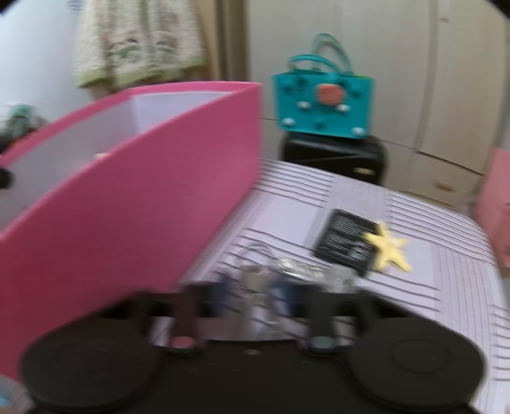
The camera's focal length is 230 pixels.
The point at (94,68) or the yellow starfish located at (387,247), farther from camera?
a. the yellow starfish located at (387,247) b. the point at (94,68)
b.
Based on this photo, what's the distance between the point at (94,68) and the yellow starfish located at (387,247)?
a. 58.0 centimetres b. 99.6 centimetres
b.
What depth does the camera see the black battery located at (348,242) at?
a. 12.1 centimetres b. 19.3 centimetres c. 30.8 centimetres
b.
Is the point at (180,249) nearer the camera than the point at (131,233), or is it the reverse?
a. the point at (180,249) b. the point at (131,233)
b.
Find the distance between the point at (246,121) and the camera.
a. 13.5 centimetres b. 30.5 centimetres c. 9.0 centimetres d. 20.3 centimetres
d.
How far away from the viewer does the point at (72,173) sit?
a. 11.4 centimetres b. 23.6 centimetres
b.
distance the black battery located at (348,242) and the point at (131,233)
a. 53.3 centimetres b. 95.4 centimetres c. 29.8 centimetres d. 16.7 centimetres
d.
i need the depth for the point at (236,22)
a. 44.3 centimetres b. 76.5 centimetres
b.
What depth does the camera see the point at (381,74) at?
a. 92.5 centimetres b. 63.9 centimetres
b.
